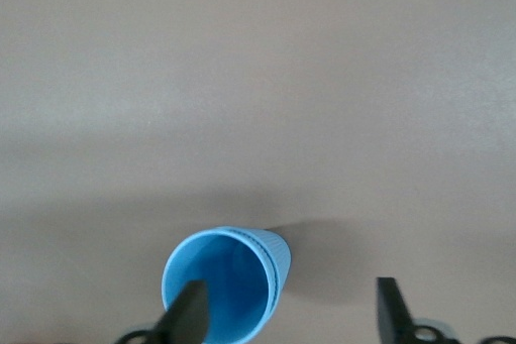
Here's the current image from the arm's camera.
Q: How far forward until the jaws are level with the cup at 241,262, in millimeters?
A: approx. 192 mm
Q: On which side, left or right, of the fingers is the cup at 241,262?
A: left
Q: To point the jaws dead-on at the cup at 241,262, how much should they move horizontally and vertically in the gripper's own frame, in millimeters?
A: left by 58 mm, then down by 67 mm
